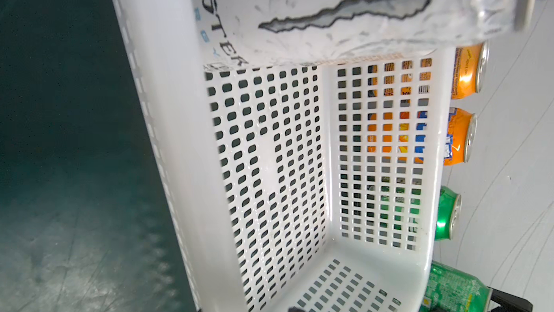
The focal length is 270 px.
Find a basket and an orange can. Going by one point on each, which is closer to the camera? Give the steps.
Basket: at (300, 157), depth ≈ 25.5 cm
Orange can: at (463, 121), depth ≈ 29.0 cm
Depths: 25.5 < 29.0
Answer: basket
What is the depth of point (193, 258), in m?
0.064
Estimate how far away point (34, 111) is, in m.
0.116
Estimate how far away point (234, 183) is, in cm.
19.8
